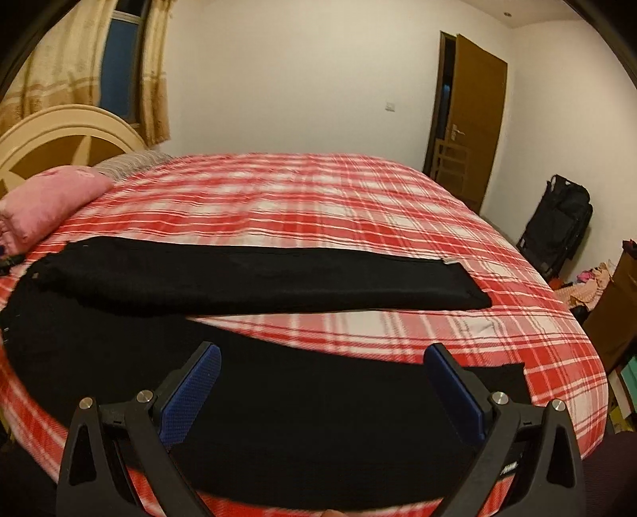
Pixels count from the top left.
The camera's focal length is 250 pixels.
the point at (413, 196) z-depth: 29.8 in
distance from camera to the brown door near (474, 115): 66.5 in
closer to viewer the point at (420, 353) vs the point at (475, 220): the point at (420, 353)
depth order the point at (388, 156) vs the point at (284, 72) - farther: the point at (388, 156)
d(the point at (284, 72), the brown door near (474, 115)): 73.5 in
